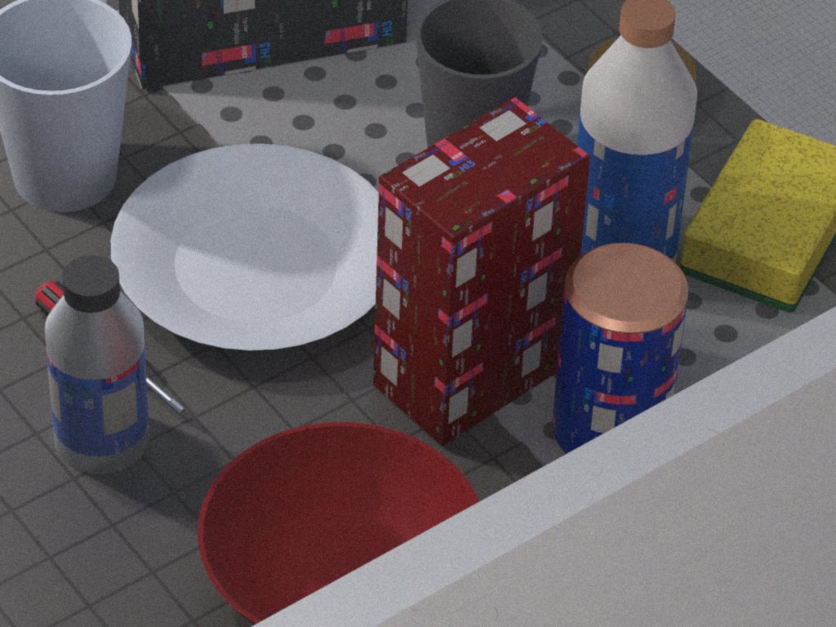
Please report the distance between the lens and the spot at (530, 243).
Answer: Roughly 1.67 m.
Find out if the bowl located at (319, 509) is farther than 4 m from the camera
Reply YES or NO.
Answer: NO.
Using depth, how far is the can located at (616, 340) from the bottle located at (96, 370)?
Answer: Roughly 0.28 m.
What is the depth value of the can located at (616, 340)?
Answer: Roughly 1.64 m.
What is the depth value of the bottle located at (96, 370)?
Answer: Roughly 1.66 m.
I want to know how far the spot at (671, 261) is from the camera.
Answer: Roughly 1.67 m.
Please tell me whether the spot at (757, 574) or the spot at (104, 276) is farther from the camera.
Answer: The spot at (104, 276).
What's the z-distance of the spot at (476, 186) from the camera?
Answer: Roughly 1.64 m.
